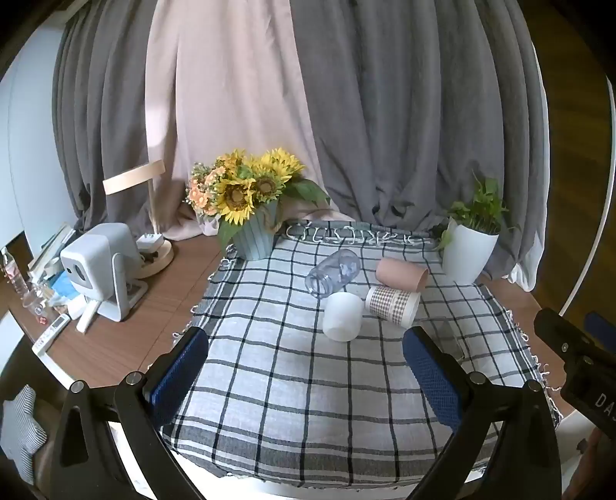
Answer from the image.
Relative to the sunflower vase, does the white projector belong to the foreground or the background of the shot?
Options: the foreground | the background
the foreground

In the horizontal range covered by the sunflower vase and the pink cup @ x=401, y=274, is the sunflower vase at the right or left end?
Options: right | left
left

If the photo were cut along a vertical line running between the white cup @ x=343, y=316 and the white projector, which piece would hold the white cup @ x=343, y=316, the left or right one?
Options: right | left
right

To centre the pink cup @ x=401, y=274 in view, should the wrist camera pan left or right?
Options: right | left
right

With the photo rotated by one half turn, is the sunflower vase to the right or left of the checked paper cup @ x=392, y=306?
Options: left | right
right

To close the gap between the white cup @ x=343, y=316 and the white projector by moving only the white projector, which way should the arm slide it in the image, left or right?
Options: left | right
right

